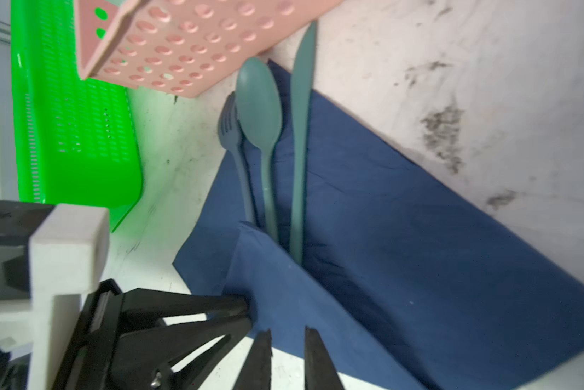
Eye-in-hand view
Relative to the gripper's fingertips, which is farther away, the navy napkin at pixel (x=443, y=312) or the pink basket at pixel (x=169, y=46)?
The pink basket
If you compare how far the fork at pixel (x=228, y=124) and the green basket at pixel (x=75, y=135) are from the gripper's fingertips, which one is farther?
The green basket
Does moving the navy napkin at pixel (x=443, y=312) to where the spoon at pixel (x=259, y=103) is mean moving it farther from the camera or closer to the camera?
Farther
